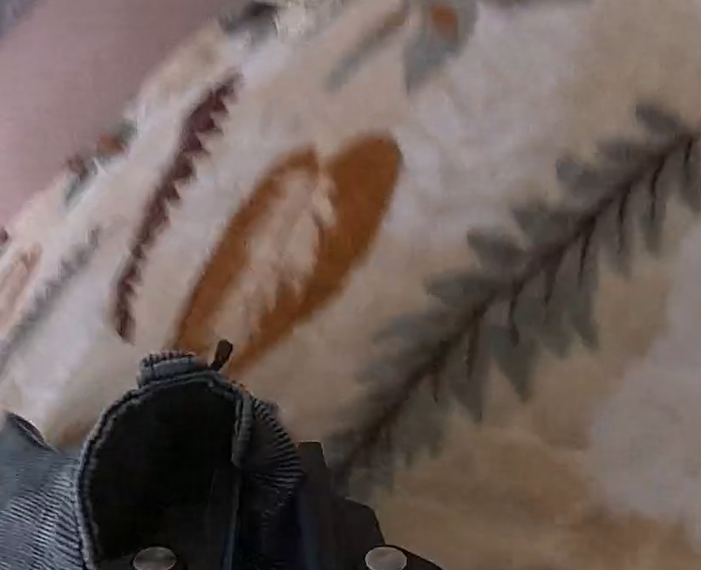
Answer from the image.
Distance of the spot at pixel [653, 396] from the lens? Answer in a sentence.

From where the picture was taken, the spot at pixel [653, 396] is about 5.2 in away.

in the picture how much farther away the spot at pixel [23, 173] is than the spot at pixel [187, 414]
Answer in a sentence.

Taking the spot at pixel [187, 414] as the reference, the spot at pixel [23, 173] is farther away by 16.7 in.

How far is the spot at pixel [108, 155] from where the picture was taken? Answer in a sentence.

The spot at pixel [108, 155] lies at roughly 19.0 in from the camera.

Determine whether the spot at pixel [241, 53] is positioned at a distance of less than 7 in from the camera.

no

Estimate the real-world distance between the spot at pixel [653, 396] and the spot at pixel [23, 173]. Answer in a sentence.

Measured in 3D, the distance from the spot at pixel [653, 396] to the spot at pixel [23, 173] is 24.8 in.

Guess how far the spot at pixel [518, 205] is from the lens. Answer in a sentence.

Looking through the camera, the spot at pixel [518, 205] is about 7.6 in away.

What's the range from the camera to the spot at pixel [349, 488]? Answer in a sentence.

Along the camera's viewing axis, the spot at pixel [349, 488] is 6.9 in out.

